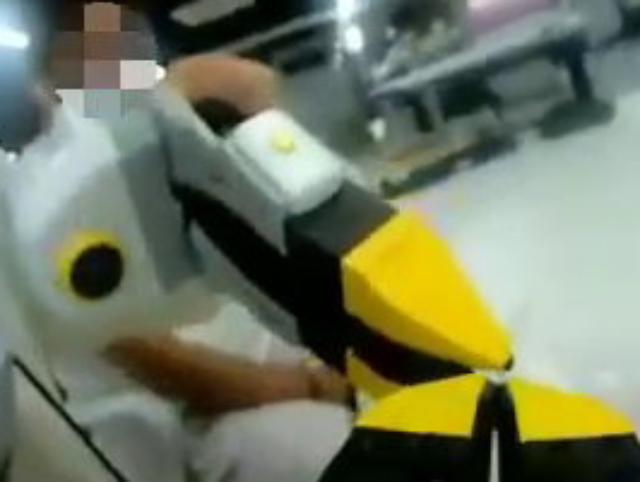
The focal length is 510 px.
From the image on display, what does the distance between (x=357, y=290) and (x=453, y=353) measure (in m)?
0.028

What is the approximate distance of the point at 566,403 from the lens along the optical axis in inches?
3.60

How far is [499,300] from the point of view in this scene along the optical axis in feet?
0.796

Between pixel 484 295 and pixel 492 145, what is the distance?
38.9 cm

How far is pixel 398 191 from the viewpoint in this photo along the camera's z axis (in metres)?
0.585

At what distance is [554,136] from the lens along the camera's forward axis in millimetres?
543

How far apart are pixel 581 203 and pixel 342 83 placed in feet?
14.862

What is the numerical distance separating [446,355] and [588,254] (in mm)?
166

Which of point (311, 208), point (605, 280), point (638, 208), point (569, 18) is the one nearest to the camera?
point (311, 208)

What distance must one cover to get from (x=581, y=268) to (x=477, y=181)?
0.268m

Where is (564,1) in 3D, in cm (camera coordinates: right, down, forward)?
(29.5, -29.8, 53.1)

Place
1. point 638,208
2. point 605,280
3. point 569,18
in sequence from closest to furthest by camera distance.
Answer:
point 605,280, point 638,208, point 569,18

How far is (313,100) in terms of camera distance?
4.596 metres

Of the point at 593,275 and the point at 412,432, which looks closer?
the point at 412,432

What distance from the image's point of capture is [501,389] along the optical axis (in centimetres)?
10.4

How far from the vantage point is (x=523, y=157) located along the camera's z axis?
0.511 metres

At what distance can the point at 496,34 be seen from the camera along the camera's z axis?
2.470 feet

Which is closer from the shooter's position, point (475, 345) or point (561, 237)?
point (475, 345)

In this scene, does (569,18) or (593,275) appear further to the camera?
(569,18)

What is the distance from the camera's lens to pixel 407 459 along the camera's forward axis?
0.082 m

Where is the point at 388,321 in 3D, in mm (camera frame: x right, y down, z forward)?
(16, 20, 124)

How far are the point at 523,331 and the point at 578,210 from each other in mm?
142

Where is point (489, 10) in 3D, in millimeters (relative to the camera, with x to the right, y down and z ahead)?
(271, -382, 752)
